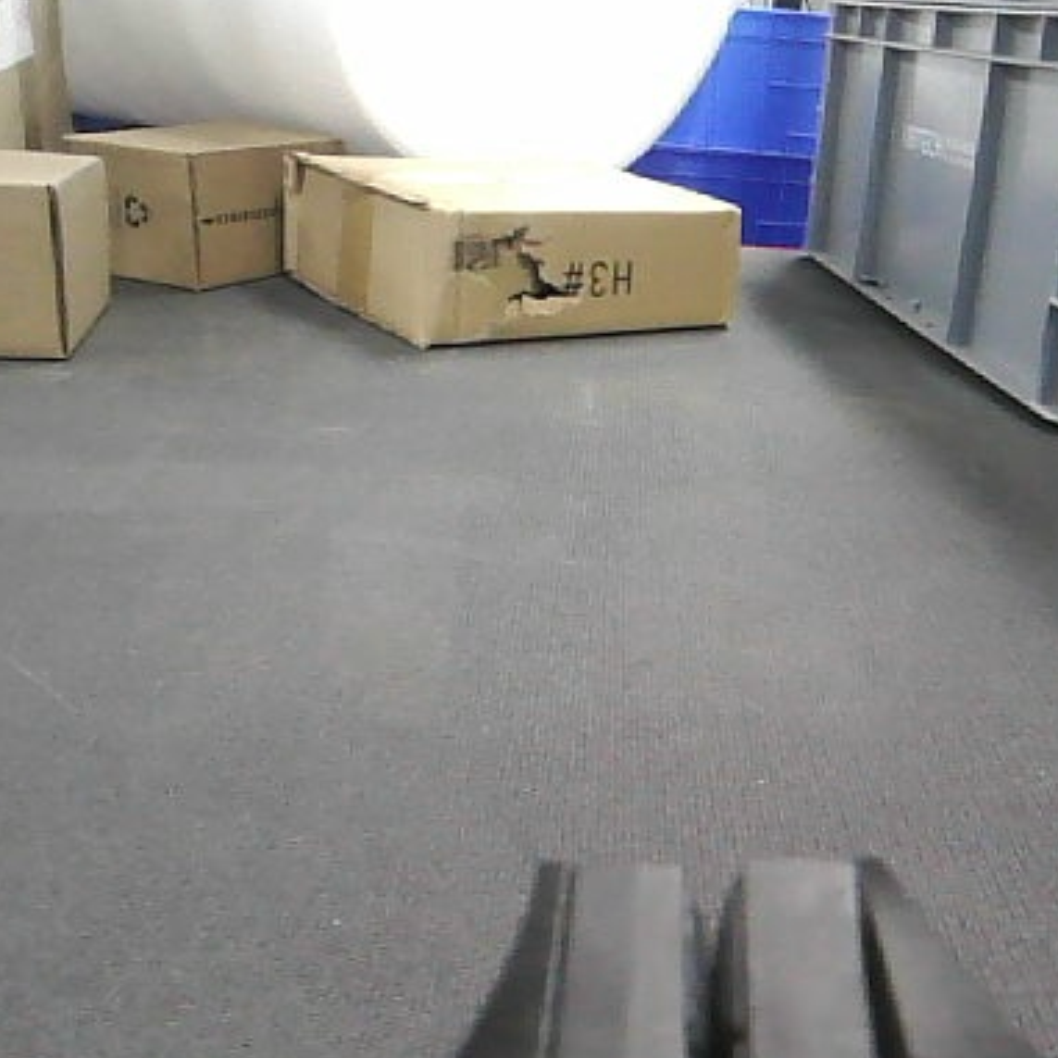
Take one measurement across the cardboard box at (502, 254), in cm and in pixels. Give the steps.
Actual size ≈ 32.4 cm
Opposite edges: (288, 249), (737, 261)
Size in pixels = √((737 - 288)² + (261 - 249)²) = 449 px
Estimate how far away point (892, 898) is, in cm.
10.4
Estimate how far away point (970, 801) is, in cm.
42.6
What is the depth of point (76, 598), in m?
0.51
